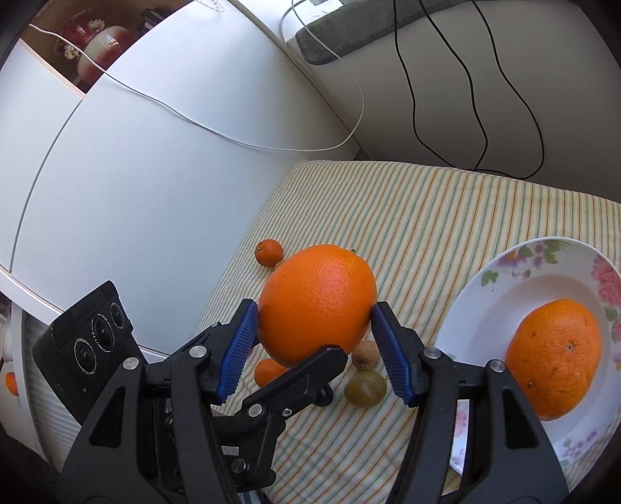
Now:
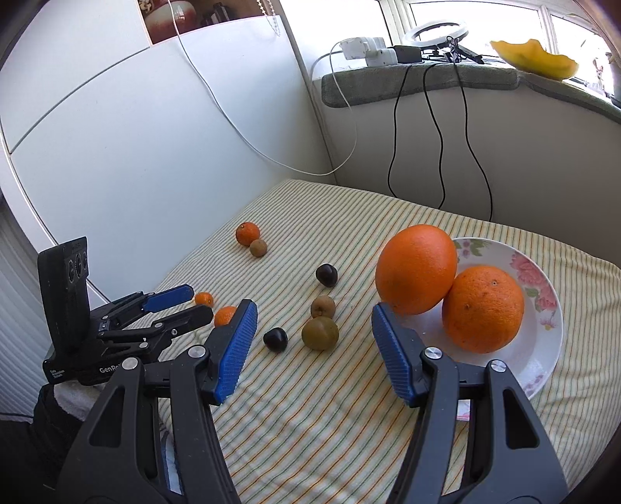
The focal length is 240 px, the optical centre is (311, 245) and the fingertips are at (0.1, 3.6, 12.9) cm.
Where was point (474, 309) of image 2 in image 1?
[537, 389]
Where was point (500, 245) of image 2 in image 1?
[580, 245]
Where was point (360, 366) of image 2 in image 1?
[409, 424]
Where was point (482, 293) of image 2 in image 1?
[552, 369]
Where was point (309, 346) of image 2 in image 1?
[354, 403]
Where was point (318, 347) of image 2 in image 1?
[362, 404]
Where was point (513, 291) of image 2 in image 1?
[590, 355]
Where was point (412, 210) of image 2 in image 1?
[441, 182]
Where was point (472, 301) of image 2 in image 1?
[538, 379]
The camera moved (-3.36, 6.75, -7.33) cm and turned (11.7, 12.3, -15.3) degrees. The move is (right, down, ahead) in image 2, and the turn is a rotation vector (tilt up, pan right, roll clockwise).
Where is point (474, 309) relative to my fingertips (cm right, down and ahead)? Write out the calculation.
Match in image 1: (537, 389)
Lens distortion: too large to triangulate
Depth by eye ≈ 13.1 cm
Right of the camera ≈ 11.1 cm
Down from the camera ≈ 4.4 cm
Offset = (right, down, depth) − fingertips = (11.1, 4.4, 13.1) − (0.1, 3.6, 12.9) = (11.0, 0.8, 0.2) cm
Between the fingers? no
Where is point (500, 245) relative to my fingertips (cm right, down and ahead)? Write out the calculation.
Match in image 1: (580, 245)
Lens distortion: too large to triangulate
Depth by eye ≈ 18.6 cm
Right of the camera ≈ 19.1 cm
Down from the camera ≈ 0.0 cm
Offset = (right, down, depth) − fingertips = (19.1, 0.0, 18.6) − (0.1, 3.6, 12.9) = (19.0, -3.6, 5.7) cm
Between the fingers? no
